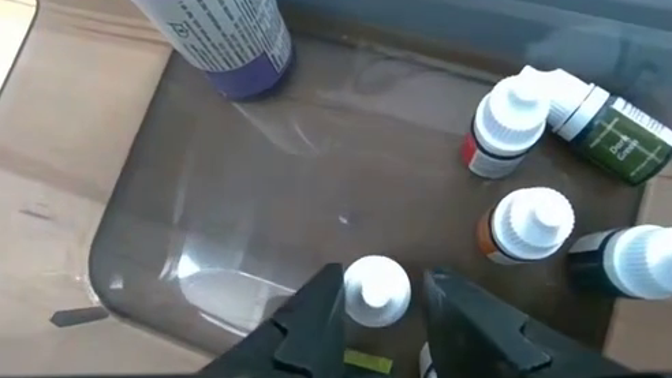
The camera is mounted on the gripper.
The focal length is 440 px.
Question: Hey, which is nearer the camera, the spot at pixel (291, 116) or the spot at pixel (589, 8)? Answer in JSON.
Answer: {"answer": "spot at pixel (589, 8)"}

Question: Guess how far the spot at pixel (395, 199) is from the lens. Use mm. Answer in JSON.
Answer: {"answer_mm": 150}

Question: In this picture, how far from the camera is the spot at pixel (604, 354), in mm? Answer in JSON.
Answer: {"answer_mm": 129}

